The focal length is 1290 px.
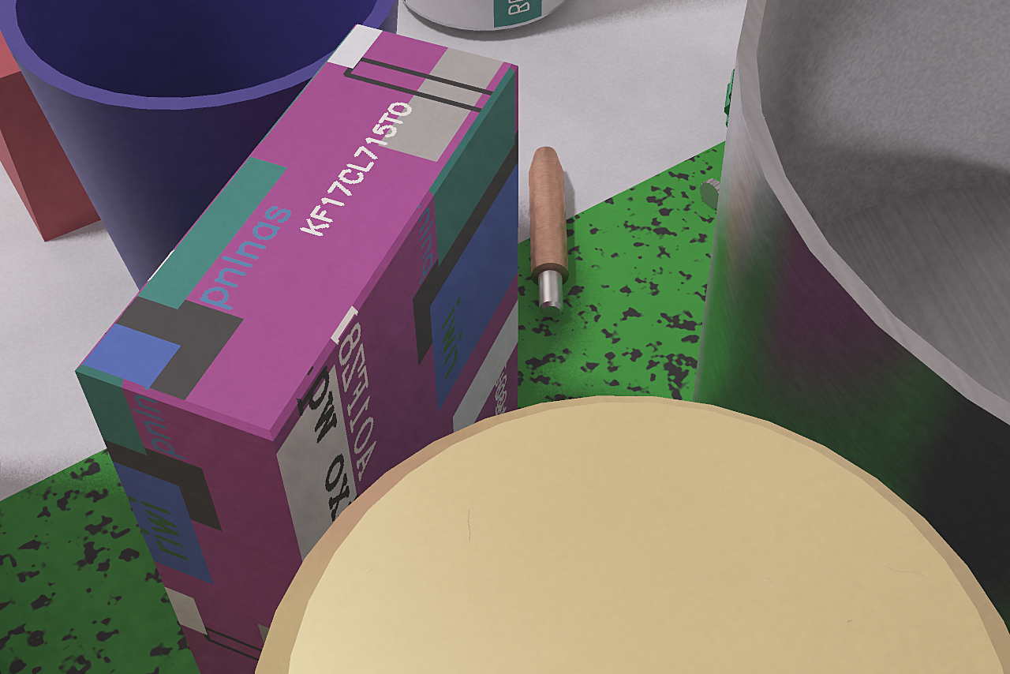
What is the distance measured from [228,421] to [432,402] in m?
0.058

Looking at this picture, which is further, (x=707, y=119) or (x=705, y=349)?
(x=707, y=119)

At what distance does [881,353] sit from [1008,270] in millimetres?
146

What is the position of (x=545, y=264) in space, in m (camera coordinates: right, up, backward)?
(0.009, 0.016, -0.292)

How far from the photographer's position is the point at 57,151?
0.297 metres

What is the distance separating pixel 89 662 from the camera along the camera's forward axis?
0.783ft

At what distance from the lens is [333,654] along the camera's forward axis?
0.120 metres

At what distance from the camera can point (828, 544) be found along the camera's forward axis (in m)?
0.127

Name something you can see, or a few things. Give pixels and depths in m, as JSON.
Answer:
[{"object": "plug", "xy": [548, 230], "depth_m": 0.299}]

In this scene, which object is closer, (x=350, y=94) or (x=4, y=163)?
(x=350, y=94)

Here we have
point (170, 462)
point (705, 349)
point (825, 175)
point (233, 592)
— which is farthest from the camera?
point (825, 175)

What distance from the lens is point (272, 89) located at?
21.0 centimetres

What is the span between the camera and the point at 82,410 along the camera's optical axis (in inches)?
10.97

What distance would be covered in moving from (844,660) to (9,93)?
0.749 feet

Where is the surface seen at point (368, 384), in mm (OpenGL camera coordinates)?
(-19, -7, -180)

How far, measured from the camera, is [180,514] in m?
0.181

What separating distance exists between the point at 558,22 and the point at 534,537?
0.264 m

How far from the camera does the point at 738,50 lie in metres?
0.203
